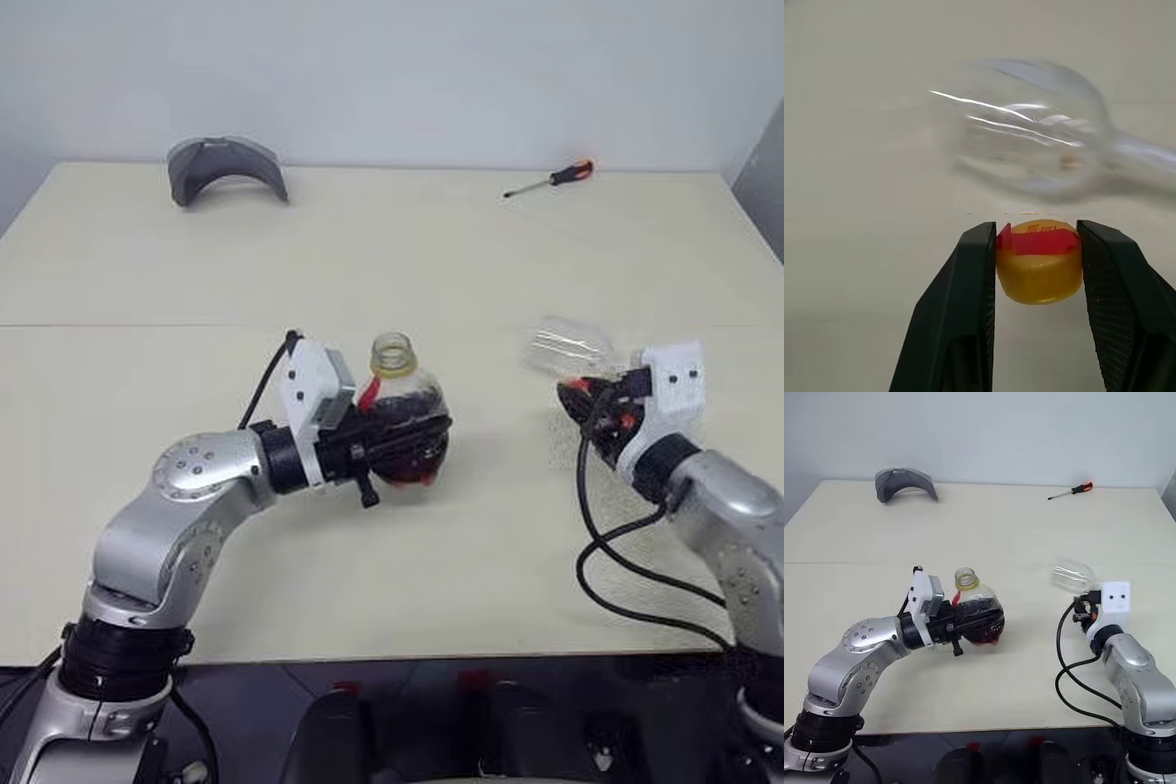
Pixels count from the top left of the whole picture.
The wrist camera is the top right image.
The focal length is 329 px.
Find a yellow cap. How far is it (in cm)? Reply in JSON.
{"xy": [1039, 272], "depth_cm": 8.6}
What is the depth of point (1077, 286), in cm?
9.3
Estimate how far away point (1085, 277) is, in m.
0.091
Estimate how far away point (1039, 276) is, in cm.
8.7
